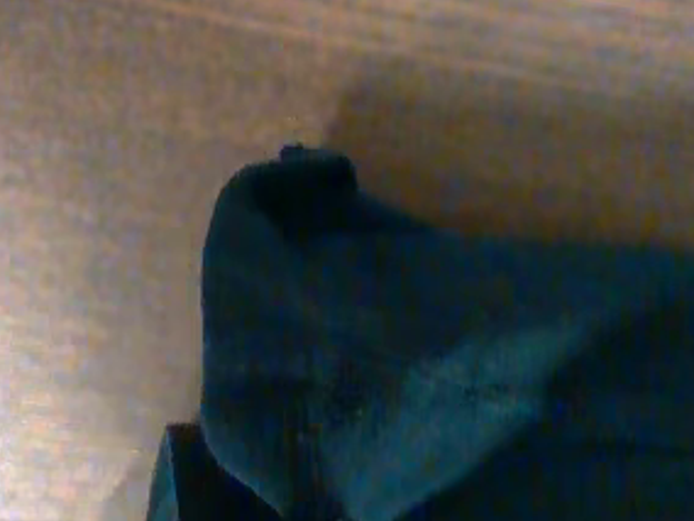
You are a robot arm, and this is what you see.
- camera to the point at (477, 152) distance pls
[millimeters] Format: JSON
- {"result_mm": 188}
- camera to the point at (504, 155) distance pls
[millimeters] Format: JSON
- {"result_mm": 189}
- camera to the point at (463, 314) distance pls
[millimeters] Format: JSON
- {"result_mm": 185}
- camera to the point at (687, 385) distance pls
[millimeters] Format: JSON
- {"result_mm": 195}
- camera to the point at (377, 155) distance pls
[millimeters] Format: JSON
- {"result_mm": 187}
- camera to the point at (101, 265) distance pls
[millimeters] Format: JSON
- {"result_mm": 188}
